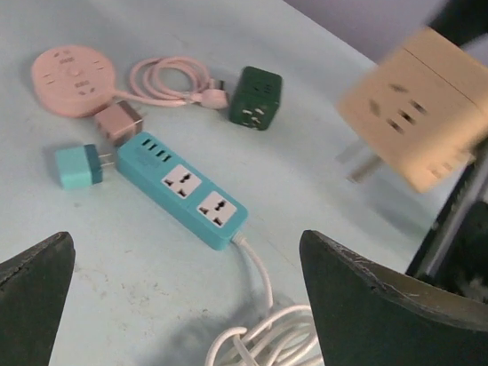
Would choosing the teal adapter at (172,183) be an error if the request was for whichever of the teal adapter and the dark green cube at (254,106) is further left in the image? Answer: No
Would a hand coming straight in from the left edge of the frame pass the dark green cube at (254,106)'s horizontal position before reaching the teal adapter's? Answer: No
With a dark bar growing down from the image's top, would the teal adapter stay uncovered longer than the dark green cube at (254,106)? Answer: Yes
